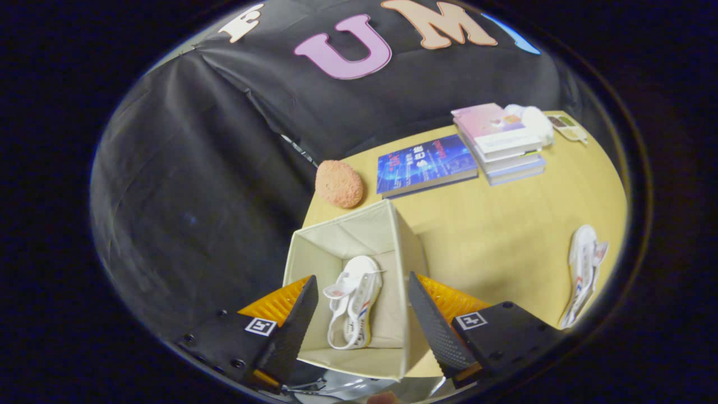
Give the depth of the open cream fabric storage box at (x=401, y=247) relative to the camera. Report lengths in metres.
The open cream fabric storage box at (x=401, y=247) sits about 0.200 m away.
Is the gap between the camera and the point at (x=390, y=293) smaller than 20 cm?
Nope.
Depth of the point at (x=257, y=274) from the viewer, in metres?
It's roughly 0.523 m from the lens.
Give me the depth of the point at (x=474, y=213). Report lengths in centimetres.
The camera is 33.7 cm from the point at (x=474, y=213).
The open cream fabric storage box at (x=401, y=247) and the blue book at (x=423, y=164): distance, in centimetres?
It's about 32.8 cm.
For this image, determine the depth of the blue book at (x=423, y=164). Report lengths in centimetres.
Roughly 44.7 cm from the viewpoint.
